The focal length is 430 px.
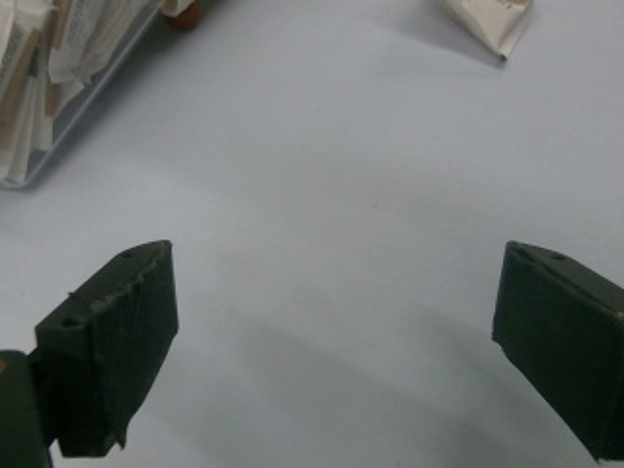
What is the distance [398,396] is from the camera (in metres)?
0.111

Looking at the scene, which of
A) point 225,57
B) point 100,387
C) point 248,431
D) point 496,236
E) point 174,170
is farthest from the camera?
point 225,57

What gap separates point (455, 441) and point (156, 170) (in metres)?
0.131

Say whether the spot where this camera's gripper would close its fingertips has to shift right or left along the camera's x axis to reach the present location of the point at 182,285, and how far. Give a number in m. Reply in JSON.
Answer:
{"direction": "left", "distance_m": 0.045}

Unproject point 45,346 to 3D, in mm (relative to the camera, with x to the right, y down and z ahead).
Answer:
(-39, 16, 60)

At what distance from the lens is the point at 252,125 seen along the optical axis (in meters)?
0.165

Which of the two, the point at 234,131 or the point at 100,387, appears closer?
the point at 100,387

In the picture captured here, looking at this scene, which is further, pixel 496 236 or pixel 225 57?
pixel 225 57

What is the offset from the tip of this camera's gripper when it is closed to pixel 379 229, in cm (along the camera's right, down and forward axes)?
(1.7, -0.8, 2.5)

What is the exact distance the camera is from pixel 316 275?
0.130 meters

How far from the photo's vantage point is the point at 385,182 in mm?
147

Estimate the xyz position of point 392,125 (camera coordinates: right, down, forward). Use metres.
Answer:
(0.030, -0.041, 0.160)

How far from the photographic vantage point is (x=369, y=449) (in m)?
0.105

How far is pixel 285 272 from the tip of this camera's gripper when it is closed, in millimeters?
24

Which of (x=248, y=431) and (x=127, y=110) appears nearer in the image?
(x=248, y=431)

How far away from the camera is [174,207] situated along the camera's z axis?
0.148 meters

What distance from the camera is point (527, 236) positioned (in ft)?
0.435

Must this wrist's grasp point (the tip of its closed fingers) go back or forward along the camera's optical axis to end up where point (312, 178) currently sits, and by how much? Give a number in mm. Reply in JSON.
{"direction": "forward", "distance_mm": 37}

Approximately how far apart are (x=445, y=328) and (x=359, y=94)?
9.8 cm

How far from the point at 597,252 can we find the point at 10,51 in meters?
0.192

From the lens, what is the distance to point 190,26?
0.200 meters

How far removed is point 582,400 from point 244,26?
19.6cm

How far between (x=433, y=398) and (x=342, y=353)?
0.026m

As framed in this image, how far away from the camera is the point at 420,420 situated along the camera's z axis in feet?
0.354

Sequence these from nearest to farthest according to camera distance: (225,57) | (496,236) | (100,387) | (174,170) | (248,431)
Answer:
(100,387) → (248,431) → (496,236) → (174,170) → (225,57)

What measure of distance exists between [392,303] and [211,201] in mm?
71

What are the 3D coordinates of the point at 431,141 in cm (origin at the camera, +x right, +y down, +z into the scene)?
(4.3, -3.4, 15.5)
